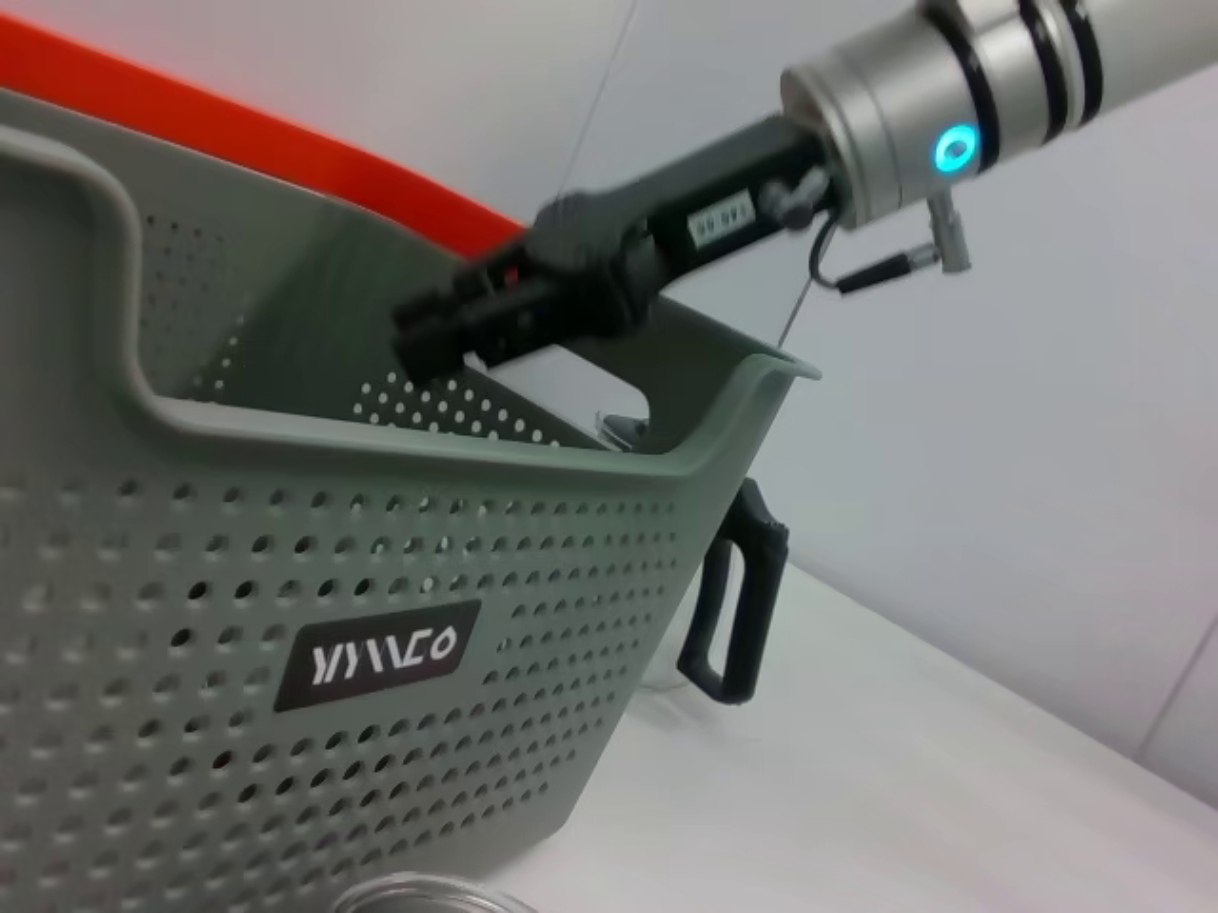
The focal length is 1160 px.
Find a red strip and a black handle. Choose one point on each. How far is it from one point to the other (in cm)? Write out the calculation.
Red strip: pixel (44, 65), depth ≈ 40.6 cm
Black handle: pixel (750, 527), depth ≈ 55.3 cm
Offset in the image plane ≈ 31.4 cm
Depth offset = 55.3 − 40.6 = 14.7 cm
Straight-line distance = √(offset in the image plane² + depth offset²) = √(31.4² + 14.7²) = 34.7 cm
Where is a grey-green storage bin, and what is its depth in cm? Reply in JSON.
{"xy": [214, 493], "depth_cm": 21.4}
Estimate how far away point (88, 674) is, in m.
0.213
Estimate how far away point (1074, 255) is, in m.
0.869
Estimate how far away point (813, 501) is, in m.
0.978
